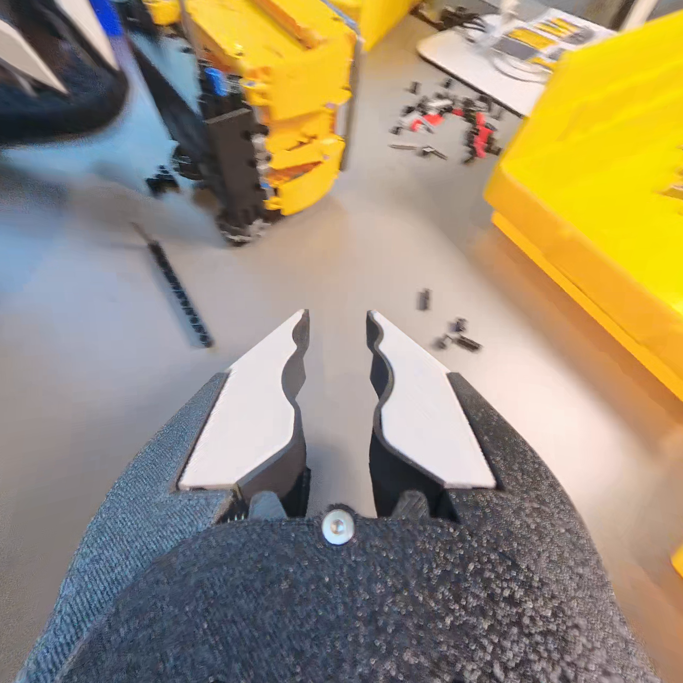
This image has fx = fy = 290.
The estimated depth of the spot at pixel x=232, y=224 from the camera is 210 mm.
From the viewpoint of this photo, the spot at pixel x=295, y=554 is 48 mm away.
In the real scene, the spot at pixel x=252, y=392 and the spot at pixel x=232, y=224 are separated by 169 mm, point to point.
Between the spot at pixel x=252, y=392 and the spot at pixel x=65, y=333, the one closer to the camera is the spot at pixel x=252, y=392.
In this image, the depth of the spot at pixel x=641, y=496 is roughly 157 mm.
From the lens, the spot at pixel x=347, y=73 is about 164 mm away.
The spot at pixel x=285, y=121 appears at a camera distance of 169 mm.
